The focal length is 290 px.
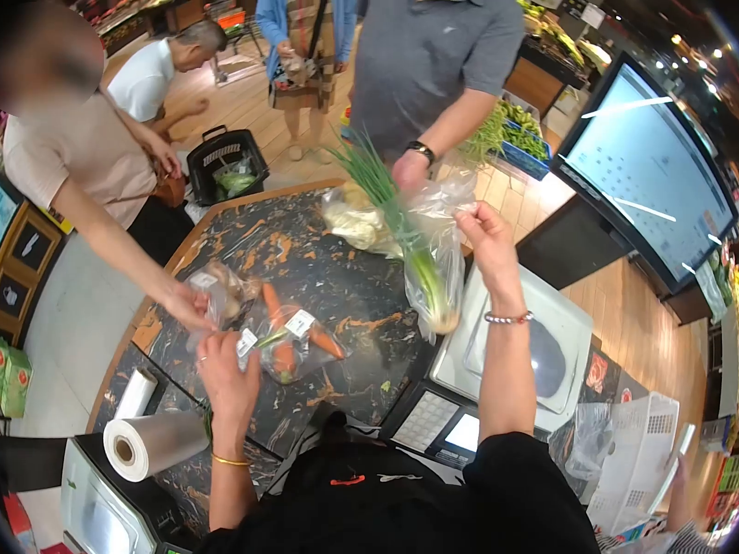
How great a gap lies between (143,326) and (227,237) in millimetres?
308

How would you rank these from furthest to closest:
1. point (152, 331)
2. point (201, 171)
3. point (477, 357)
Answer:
point (201, 171) → point (152, 331) → point (477, 357)

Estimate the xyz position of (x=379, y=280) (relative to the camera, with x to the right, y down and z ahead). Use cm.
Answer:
(2.2, 0.8, 64.4)

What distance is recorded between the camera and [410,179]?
18.81 inches

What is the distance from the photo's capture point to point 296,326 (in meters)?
0.505

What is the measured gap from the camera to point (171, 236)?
1.282m

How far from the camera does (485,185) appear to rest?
6.462 feet

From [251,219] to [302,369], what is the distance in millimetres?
379

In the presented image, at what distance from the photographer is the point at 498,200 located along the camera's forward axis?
1.906 metres

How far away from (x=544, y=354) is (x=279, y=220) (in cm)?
66.4

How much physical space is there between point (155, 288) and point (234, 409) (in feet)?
0.838

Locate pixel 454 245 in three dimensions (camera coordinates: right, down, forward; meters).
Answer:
(0.113, -0.043, 0.365)

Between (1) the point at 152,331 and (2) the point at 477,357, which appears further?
(1) the point at 152,331

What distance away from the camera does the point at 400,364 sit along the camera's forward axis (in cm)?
57.6

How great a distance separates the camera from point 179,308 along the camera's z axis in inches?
15.17

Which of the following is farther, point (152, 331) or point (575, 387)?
point (152, 331)

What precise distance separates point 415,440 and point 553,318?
0.373 m

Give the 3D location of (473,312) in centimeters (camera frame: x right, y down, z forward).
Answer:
(17.9, 6.0, 46.6)

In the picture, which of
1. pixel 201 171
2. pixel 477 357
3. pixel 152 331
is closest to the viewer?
pixel 477 357

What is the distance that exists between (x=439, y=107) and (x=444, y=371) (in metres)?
0.628

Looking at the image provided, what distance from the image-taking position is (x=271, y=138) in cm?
187.0

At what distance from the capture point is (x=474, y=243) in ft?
1.064
